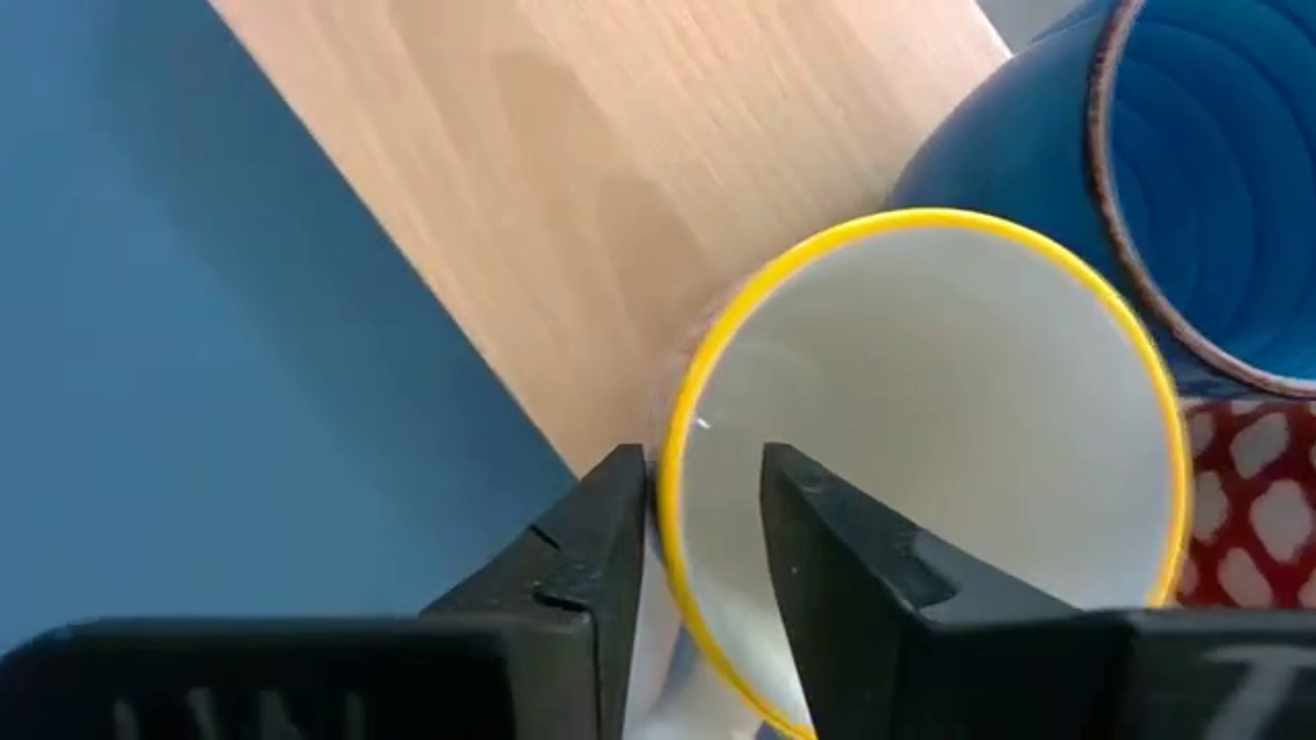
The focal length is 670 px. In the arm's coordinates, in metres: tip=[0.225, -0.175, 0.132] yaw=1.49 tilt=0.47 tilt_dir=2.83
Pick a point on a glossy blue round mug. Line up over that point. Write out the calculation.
Glossy blue round mug: pixel (1131, 140)
Going straight down, the gripper lands at: (644, 456)
Gap right in the image ≈ 0.120 m
Gap up in the image ≈ 0.084 m
Image right, in the arm's axes = (cos(yaw), sin(yaw)) = (cos(1.49), sin(1.49)) = (0.081, 0.997)
Image up, in the arm's axes = (-sin(yaw), cos(yaw)) = (-0.997, 0.081)
Move = gap right × image right + gap up × image up = 0.120 × (0.081, 0.997) + 0.084 × (-0.997, 0.081) = (-0.074, 0.126) m
New position = tip + move = (0.225, -0.175) + (-0.074, 0.126) = (0.151, -0.049) m
Distance to move = √((-0.074)² + 0.126²) = 0.146 m
Lined up already (within 0.02 m)? 0.146 ≥ 0.02, so no
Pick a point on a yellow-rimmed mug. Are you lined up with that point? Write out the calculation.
Yellow-rimmed mug: pixel (953, 428)
Going straight down, the gripper lands at: (644, 456)
Gap right in the image ≈ 0.050 m
Gap up in the image ≈ 0.009 m
Image right, in the arm's axes = (cos(yaw), sin(yaw)) = (cos(1.49), sin(1.49)) = (0.081, 0.997)
Image up, in the arm's axes = (-sin(yaw), cos(yaw)) = (-0.997, 0.081)
Move = gap right × image right + gap up × image up = 0.050 × (0.081, 0.997) + 0.009 × (-0.997, 0.081) = (-0.005, 0.051) m
New position = tip + move = (0.225, -0.175) + (-0.005, 0.051) = (0.220, -0.124) m
Distance to move = √((-0.005)² + 0.051²) = 0.051 m
Lined up (within 0.02 m)? 0.051 ≥ 0.02, so no
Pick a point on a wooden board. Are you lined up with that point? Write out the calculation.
Wooden board: pixel (591, 151)
Going straight down, the gripper lands at: (644, 456)
Gap right in the image ≈ -0.020 m
Gap up in the image ≈ 0.091 m
Image right, in the arm's axes = (cos(yaw), sin(yaw)) = (cos(1.49), sin(1.49)) = (0.081, 0.997)
Image up, in the arm's axes = (-sin(yaw), cos(yaw)) = (-0.997, 0.081)
Move = gap right × image right + gap up × image up = -0.020 × (0.081, 0.997) + 0.091 × (-0.997, 0.081) = (-0.092, -0.013) m
New position = tip + move = (0.225, -0.175) + (-0.092, -0.013) = (0.133, -0.188) m
Distance to move = √((-0.092)² + (-0.013)²) = 0.093 m
Lined up (within 0.02 m)? 0.093 ≥ 0.02, so no
